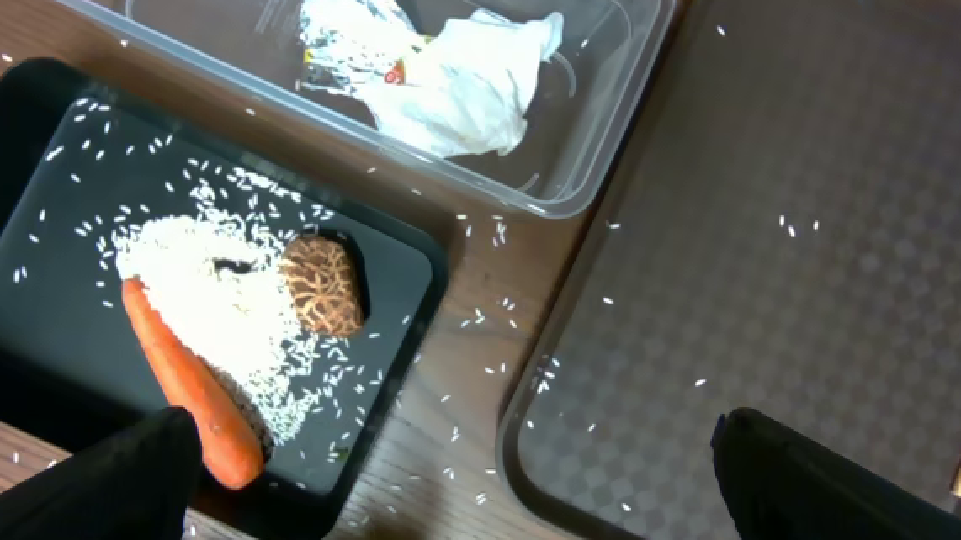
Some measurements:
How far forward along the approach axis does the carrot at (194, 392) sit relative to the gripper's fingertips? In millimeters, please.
170 mm
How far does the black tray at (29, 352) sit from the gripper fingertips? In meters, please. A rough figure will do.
0.35 m
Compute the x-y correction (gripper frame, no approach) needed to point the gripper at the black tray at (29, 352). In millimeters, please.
264 mm to the left, then 132 mm down
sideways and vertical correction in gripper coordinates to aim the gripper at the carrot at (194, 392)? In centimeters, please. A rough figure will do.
15 cm to the left, then 14 cm down
